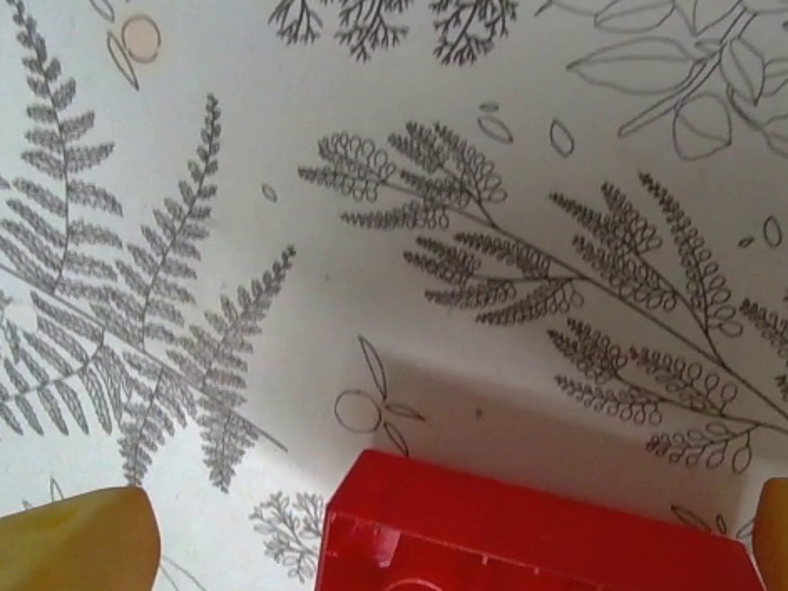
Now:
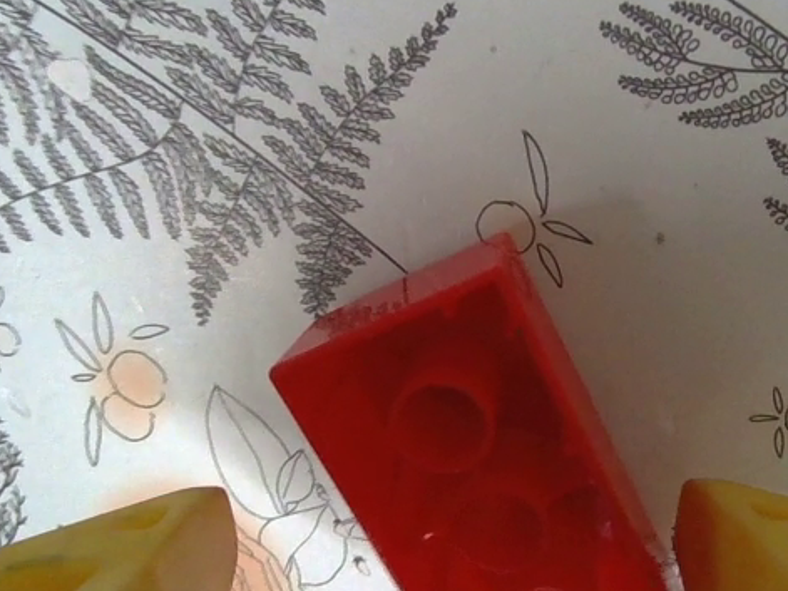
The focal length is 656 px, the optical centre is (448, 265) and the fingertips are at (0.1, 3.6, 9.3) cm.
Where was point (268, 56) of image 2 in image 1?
[163, 292]
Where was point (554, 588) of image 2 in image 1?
out of view
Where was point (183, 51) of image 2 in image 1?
[101, 292]
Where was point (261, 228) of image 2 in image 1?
[172, 421]
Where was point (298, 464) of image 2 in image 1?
out of view
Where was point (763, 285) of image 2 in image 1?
[568, 445]
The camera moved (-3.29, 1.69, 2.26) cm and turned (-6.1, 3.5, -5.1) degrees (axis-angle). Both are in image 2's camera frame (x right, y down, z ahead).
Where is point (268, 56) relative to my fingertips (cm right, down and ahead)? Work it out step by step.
Same point in image 1: (163, 292)
Lens distortion: small
Corrected for the turn = (163, 292) rotated by (6.1, -3.5, 5.1) degrees = (115, 194)
Parallax in x = 115 - 268 = -153 px
Pixels from centre = 115 - 448 = -333 px
Depth = (focal length × move right - pixels from centre × move ahead) / parallax = (656 × (-3.29) - (-333) × 2.26) / (-153) = (-2158.24 - (-752.58)) / (-153) = -1405.66 / (-153) = 9.2 cm
Right of the camera = (x - centre x) × depth / focal length = (268 - 448) × 9.2 / 656 = -2.5 cm
Down from the camera = (y - centre y) × depth / focal length = (56 - 265) × 9.2 / 656 = -2.9 cm
Offset = (right, down, depth) - fingertips = (-2.5, -2.9, 9.2) - (0.1, 3.6, 9.3) = (-2.6, -6.5, -0.1) cm
Between the fingers? no
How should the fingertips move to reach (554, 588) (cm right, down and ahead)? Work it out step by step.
Same point in image 1: out of view, so can't triangulate
Depth ≈ 8.1 cm
Right of the camera = (x - centre x) × depth / focal length = (554 - 448) × 8.1 / 656 = 1.3 cm
Down from the camera = (y - centre y) × depth / focal length = (588 - 265) × 8.1 / 656 = 4.0 cm
Offset = (right, down, depth) - fingertips = (1.3, 4.0, 8.1) - (0.1, 3.6, 9.3) = (1.2, 0.4, -1.2) cm
Between the fingers? yes
